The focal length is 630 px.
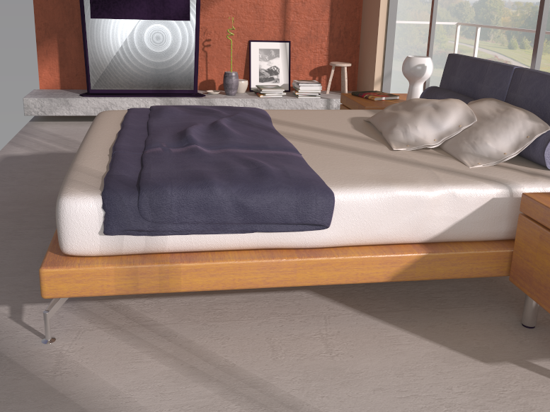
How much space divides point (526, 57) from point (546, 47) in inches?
27.0

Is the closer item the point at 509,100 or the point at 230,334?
the point at 230,334

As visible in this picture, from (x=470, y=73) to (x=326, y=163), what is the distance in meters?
1.57

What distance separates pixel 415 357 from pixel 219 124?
1.58 m

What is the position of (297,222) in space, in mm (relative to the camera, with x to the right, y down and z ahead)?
(88, 64, 2447)

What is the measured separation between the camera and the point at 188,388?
2.17m

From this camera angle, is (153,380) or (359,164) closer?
(153,380)

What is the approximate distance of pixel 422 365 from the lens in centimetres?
235

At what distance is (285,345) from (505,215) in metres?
1.08

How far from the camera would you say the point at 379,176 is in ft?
8.80

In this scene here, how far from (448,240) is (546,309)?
47 centimetres

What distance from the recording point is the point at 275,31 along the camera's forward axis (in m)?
6.82

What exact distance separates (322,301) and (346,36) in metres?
4.82

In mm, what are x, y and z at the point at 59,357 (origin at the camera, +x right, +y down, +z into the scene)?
(-792, 554, 2319)

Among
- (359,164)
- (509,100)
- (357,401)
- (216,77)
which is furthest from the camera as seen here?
(216,77)

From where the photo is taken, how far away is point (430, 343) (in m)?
2.50

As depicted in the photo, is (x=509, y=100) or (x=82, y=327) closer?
(x=82, y=327)

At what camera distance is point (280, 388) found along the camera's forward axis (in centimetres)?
218

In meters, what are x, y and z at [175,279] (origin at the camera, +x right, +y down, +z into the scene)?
(-0.38, 0.28, 2.42)

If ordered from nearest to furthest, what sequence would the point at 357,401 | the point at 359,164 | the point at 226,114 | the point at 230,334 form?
the point at 357,401 → the point at 230,334 → the point at 359,164 → the point at 226,114

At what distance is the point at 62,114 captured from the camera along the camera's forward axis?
242 inches

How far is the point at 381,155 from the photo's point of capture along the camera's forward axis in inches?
120

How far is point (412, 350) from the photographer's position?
8.02 feet
